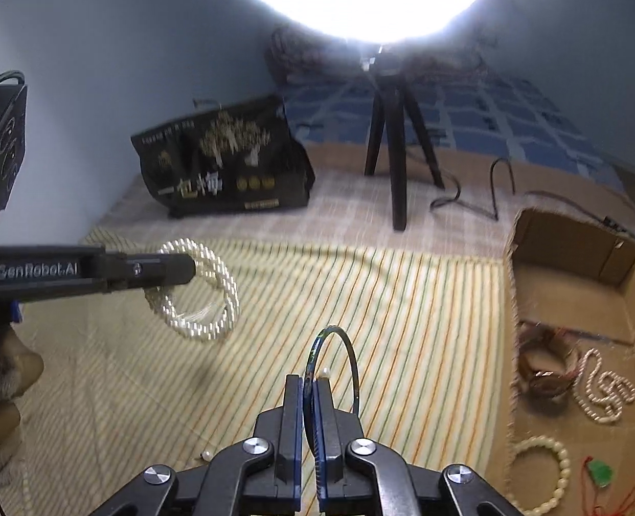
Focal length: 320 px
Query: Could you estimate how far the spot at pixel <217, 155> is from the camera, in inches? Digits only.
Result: 14.9
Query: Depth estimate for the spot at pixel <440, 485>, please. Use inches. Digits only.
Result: 2.4
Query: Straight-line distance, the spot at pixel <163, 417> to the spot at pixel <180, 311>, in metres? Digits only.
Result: 0.118
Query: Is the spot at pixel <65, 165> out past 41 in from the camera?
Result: No
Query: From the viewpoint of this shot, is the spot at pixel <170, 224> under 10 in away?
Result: No
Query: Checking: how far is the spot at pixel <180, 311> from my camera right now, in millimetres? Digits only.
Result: 308
